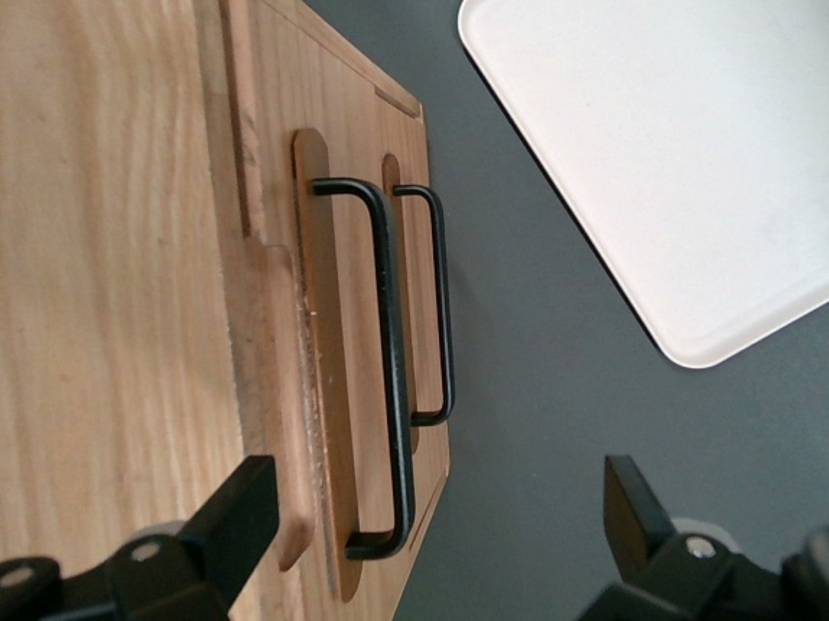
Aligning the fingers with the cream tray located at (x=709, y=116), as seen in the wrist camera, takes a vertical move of 144 millimetres up.
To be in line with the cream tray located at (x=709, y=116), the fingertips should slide 207 millimetres to the right.
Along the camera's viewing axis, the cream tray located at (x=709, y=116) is 458 millimetres out.
